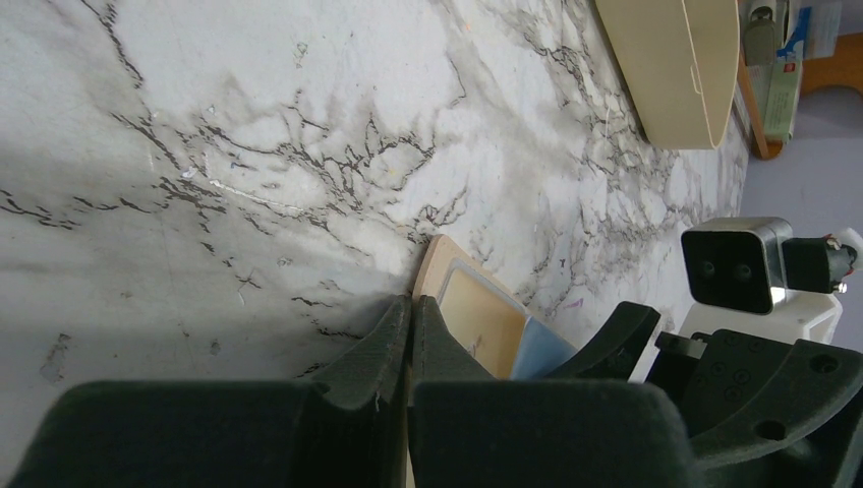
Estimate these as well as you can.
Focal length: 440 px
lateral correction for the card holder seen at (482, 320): right
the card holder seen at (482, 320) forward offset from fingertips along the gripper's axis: 1.1 centimetres
